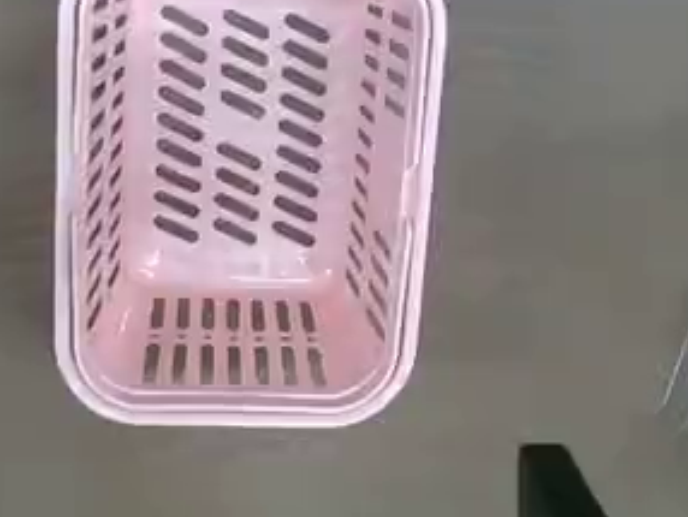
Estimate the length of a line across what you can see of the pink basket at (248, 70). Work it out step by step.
Physical size: about 19.8 cm
Edge pixels: (57, 167), (432, 181)
Size in the image = sqrt((432 - 57)^2 + (181 - 167)^2) = 375 px
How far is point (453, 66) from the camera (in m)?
0.65
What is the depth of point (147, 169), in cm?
64.1
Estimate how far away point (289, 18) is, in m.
0.63
